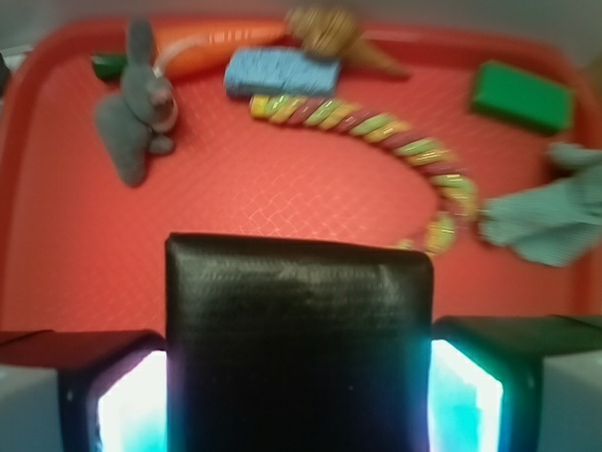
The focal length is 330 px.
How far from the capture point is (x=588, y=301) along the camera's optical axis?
19.0 centimetres

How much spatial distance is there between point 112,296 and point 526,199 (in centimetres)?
25.2

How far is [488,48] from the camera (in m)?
0.208

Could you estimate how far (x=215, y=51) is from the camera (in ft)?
0.669

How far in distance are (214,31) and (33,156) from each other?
15.4 cm

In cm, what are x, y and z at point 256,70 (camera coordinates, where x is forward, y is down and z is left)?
(20.5, -9.9, 2.8)

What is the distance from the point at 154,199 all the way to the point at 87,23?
146mm

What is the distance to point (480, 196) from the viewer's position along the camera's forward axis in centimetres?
20.8

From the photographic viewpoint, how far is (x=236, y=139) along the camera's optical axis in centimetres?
21.2

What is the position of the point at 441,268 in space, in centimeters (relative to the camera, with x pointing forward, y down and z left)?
(20.2, 2.6, -8.7)

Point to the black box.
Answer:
[299,348]

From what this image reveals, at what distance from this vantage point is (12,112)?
0.675 ft

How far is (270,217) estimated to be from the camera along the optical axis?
205mm

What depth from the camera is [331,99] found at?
0.693 feet
